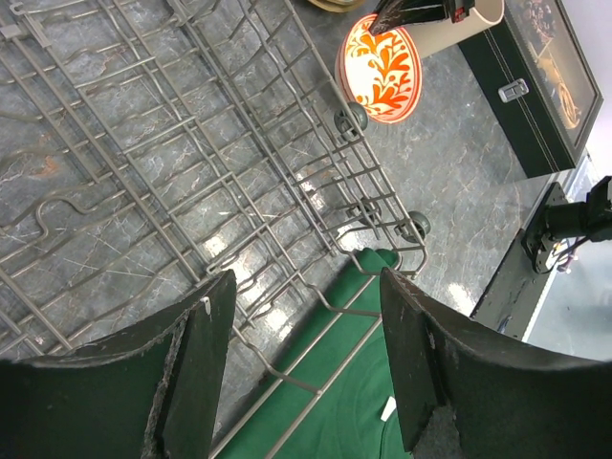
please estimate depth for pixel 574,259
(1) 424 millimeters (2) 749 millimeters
2
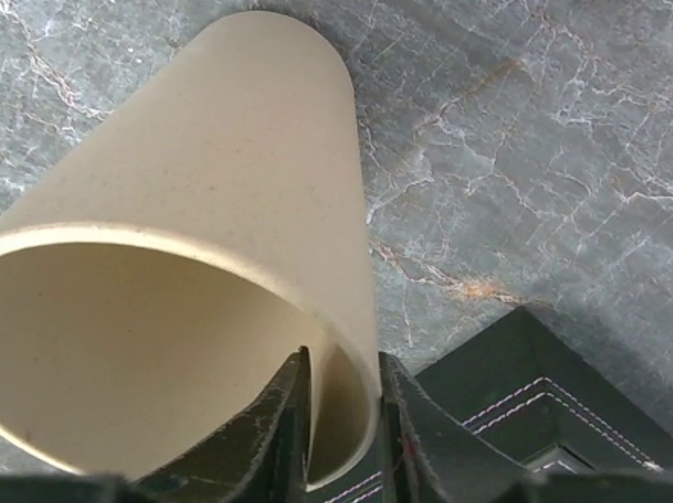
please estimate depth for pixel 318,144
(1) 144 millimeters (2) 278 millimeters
1
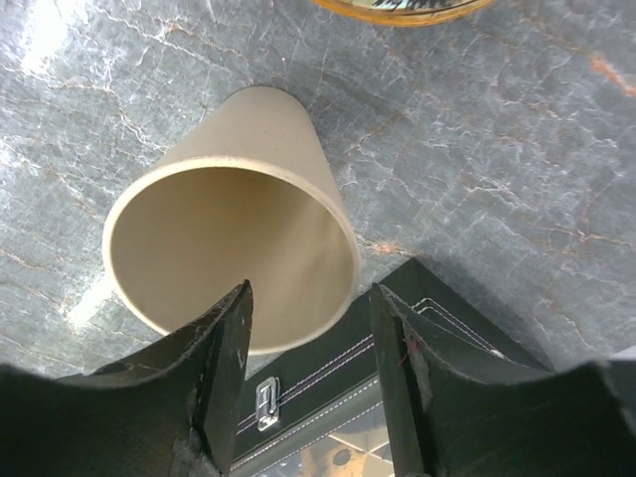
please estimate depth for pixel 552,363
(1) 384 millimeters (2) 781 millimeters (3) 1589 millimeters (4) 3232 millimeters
1
